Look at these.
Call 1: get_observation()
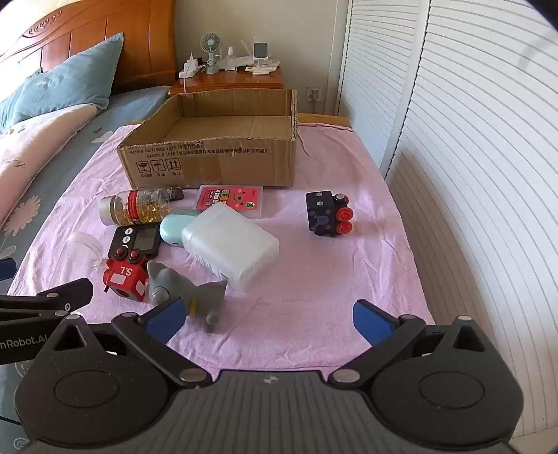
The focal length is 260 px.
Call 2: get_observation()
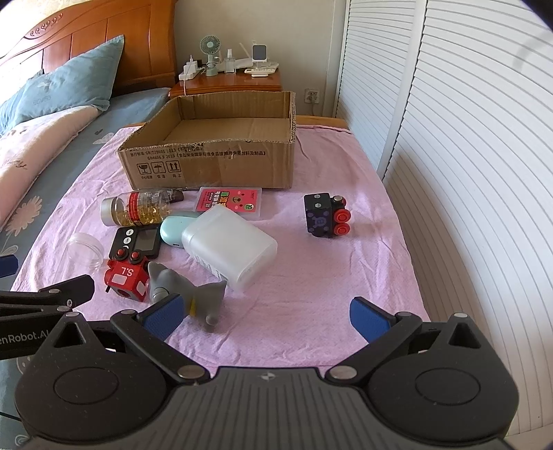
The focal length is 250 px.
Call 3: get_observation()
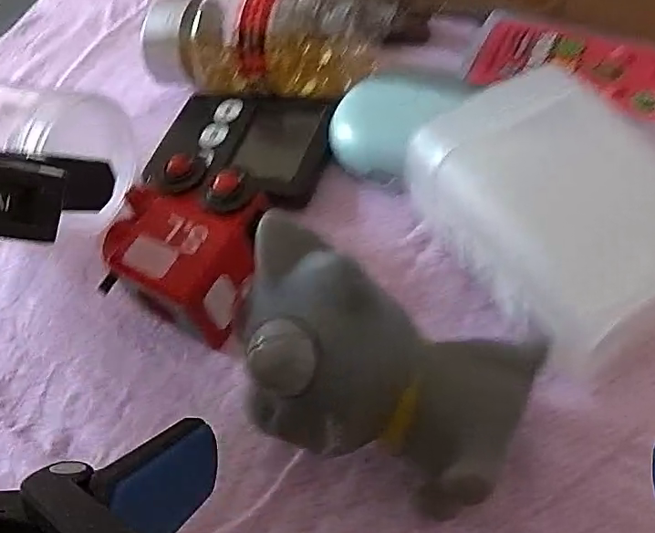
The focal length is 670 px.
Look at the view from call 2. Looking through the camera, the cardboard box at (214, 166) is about 13.0in away.
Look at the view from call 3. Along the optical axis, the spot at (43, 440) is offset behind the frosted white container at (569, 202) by 1.3in.
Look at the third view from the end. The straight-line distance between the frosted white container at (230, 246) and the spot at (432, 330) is 7.7in.
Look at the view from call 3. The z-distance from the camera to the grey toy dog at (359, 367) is 5.6in.
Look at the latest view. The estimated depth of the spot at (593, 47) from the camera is 9.8in.
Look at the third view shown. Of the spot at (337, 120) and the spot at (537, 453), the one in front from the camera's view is the spot at (537, 453).
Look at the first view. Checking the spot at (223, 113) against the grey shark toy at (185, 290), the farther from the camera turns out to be the spot at (223, 113).
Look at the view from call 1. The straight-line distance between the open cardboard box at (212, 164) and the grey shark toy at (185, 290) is 7.3in.
